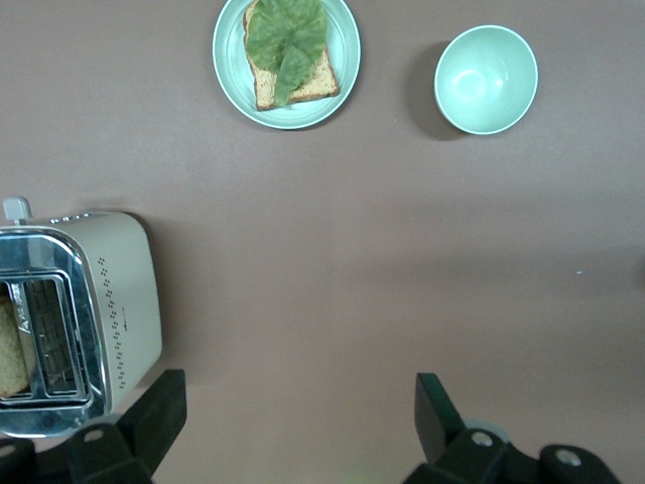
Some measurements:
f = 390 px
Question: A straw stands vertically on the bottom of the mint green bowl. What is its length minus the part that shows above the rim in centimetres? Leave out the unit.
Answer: 4.2

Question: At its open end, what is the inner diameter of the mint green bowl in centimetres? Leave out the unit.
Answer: 12.4

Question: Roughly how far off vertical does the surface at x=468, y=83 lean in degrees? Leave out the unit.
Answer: 87

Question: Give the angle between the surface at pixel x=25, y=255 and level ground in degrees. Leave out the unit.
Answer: 6

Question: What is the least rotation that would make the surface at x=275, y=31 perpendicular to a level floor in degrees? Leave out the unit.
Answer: 87

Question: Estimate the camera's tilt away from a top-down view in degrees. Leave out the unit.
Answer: 11

